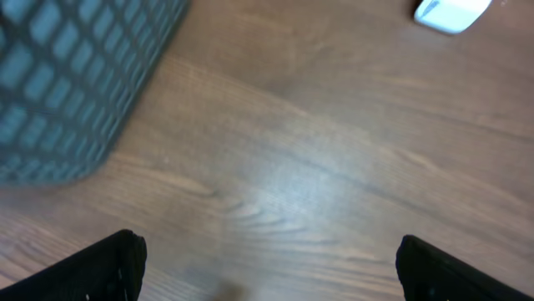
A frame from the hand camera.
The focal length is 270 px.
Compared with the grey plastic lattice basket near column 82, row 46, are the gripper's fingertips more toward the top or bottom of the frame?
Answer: Bottom.
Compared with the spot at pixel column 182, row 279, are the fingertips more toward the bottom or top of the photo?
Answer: Top.
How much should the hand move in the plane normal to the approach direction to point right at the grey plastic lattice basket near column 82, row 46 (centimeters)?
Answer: Left by 15.3 cm, up by 5.3 cm.
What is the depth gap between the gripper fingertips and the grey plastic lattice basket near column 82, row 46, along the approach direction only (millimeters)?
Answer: Approximately 165 mm.
